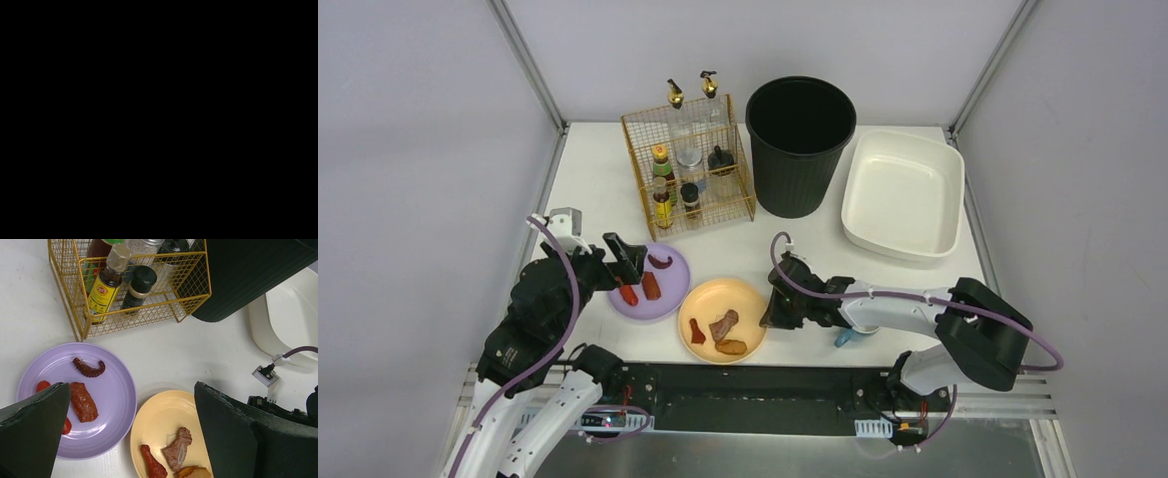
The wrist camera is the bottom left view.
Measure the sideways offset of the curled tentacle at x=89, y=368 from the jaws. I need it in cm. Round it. Left 8 centimeters.
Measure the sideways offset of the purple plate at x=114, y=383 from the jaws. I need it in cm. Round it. Left 4 centimeters.
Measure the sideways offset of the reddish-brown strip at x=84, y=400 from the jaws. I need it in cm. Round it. Left 8 centimeters.
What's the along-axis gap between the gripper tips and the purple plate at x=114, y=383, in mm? Around 151 millimeters.
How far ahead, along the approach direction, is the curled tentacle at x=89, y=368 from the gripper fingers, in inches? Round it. Around 6 inches.
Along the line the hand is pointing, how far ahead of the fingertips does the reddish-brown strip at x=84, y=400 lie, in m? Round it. Around 0.10 meters.
